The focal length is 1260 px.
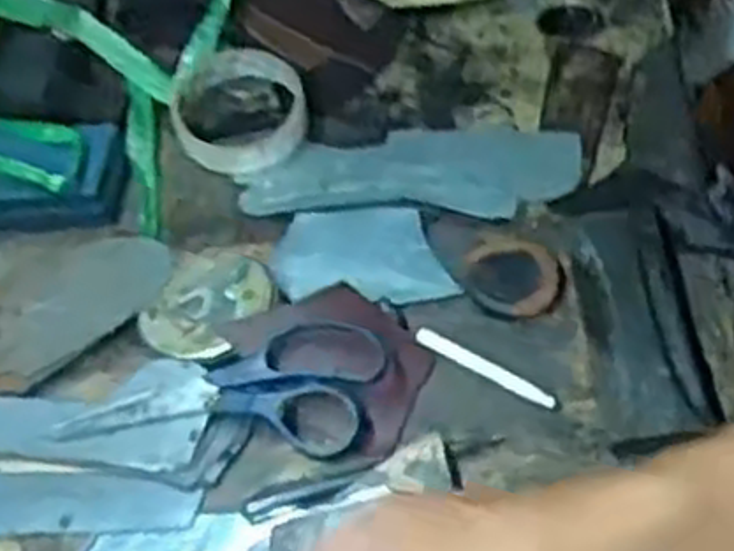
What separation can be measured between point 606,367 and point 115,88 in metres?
0.40

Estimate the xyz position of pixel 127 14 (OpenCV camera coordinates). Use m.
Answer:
(-0.165, -0.181, 0.885)

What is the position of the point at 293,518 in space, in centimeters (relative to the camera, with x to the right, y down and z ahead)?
(-3.6, 11.9, 62.1)

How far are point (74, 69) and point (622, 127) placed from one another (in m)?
0.36

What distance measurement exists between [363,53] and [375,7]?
0.04m

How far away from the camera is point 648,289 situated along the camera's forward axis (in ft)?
2.15

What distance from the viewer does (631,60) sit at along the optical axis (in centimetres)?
82.2

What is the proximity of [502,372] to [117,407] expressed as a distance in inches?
8.03

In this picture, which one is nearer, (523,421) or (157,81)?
(523,421)

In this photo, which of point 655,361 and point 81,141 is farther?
point 81,141

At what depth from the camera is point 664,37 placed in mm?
832

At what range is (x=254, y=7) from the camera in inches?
35.35

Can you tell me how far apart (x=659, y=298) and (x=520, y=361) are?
80 millimetres

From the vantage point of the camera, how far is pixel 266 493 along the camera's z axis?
0.64m

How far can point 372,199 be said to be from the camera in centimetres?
78.2

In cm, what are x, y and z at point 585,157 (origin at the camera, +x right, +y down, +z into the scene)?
(13.5, -7.3, 76.9)

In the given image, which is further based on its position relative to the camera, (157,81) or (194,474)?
(157,81)

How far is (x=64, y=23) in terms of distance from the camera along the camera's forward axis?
851 millimetres

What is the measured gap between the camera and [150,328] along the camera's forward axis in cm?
69.5

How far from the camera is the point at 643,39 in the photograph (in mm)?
838

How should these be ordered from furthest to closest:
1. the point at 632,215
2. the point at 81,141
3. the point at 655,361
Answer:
the point at 81,141 → the point at 632,215 → the point at 655,361

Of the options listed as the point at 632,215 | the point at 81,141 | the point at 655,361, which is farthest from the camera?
the point at 81,141

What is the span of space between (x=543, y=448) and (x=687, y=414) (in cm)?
7.3
